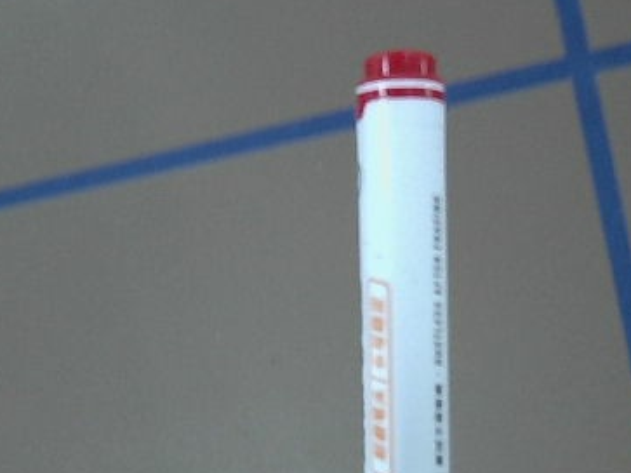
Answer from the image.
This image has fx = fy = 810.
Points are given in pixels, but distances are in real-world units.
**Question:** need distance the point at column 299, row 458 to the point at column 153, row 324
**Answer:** ~10.2 cm

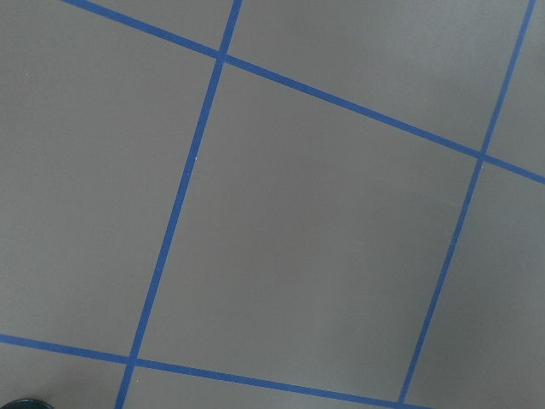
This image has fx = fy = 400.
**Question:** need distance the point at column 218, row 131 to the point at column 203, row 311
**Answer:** ~23.3 cm

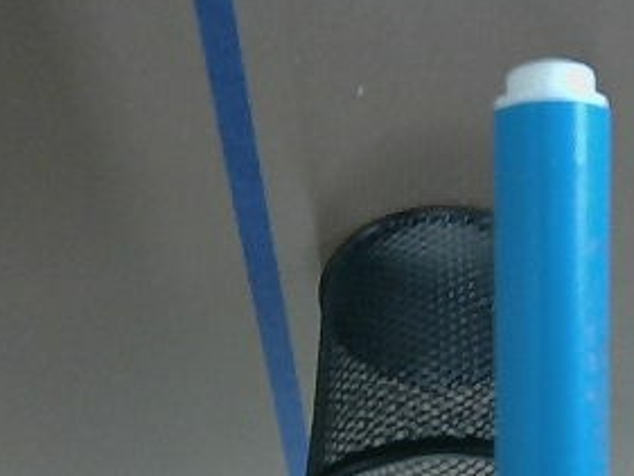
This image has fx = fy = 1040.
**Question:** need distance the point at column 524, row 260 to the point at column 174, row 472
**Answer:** ~34.9 cm

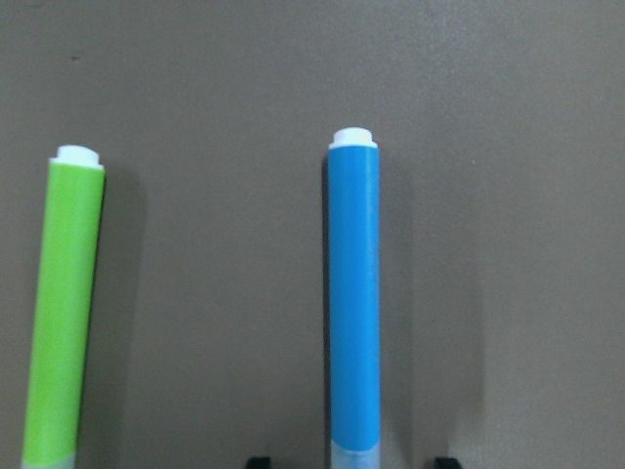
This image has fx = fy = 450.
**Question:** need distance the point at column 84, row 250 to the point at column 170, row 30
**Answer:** ~7.6 cm

